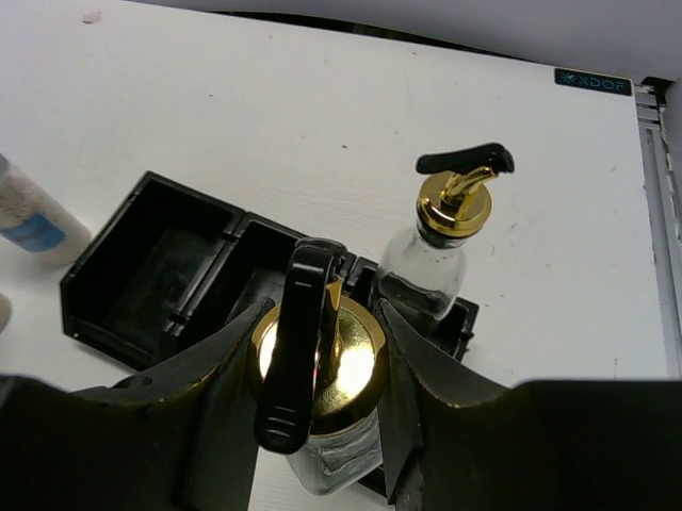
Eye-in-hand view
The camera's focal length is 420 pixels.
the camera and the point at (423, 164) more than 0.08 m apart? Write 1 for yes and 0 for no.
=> 1
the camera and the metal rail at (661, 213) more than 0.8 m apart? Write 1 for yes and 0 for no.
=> 0
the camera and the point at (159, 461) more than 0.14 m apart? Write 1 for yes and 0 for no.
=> 0
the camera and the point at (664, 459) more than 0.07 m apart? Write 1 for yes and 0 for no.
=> 0
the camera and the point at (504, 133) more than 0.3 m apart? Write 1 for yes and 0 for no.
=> 1
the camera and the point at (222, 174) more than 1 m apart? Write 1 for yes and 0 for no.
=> 0
